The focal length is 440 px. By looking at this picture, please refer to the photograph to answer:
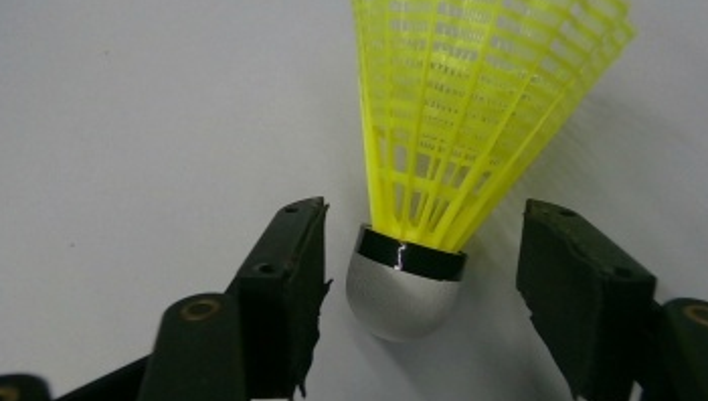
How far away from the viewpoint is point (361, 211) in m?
0.13

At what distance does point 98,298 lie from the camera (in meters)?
0.14

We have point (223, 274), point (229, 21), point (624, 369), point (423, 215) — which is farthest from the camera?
point (229, 21)

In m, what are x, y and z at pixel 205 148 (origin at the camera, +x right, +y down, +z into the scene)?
(-0.048, -0.017, 0.145)

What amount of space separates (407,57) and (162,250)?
0.315 feet

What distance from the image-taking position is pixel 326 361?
115mm

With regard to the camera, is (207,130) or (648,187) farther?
(207,130)

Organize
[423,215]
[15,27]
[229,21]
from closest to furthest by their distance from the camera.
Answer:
[423,215] < [229,21] < [15,27]

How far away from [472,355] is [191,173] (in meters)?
0.10

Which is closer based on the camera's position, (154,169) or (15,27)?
(154,169)

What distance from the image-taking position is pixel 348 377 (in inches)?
4.43

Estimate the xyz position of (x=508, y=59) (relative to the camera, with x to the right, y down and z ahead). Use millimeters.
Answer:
(28, -26, 78)

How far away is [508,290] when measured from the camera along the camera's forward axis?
0.11m

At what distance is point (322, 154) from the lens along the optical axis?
5.28 inches

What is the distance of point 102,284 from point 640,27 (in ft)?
0.59

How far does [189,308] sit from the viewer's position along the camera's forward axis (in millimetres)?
65

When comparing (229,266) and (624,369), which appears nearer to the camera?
(624,369)

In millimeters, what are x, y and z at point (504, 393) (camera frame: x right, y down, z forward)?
(36, 46, 103)

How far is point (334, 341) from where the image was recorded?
116 millimetres

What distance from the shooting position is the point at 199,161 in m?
0.14

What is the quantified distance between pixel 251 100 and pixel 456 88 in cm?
8.4

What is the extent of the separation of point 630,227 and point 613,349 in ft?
0.19

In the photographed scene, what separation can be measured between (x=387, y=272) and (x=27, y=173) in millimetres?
139
